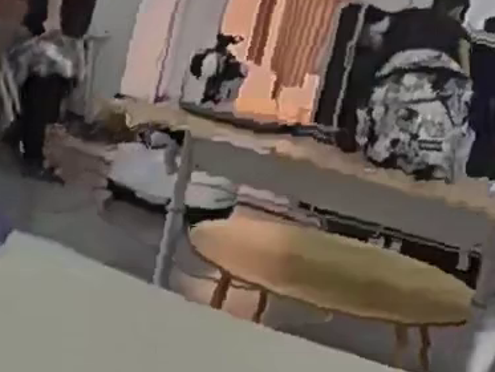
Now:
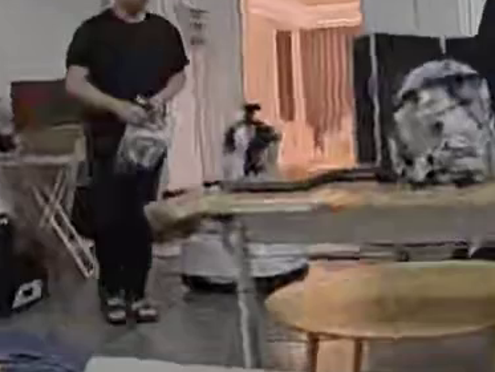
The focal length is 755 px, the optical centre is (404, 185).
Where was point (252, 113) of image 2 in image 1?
[226, 45]
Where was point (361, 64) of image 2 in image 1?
[345, 30]
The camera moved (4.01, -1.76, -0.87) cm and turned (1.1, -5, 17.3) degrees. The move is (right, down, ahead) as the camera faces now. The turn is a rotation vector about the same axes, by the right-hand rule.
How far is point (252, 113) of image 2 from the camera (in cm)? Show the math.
In image 1: (226, 45)
Lens distortion: too large to triangulate
Estimated depth: about 382.5 cm
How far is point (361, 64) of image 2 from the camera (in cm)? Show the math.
In image 1: (345, 30)
Lens distortion: small
Without the rotation = (345, 30) rotated by (-1.1, 5, -17.3) degrees = (369, 60)
Shift in x = 369 - 361 = 8 px, too small to triangulate
Estimated depth: about 378.3 cm
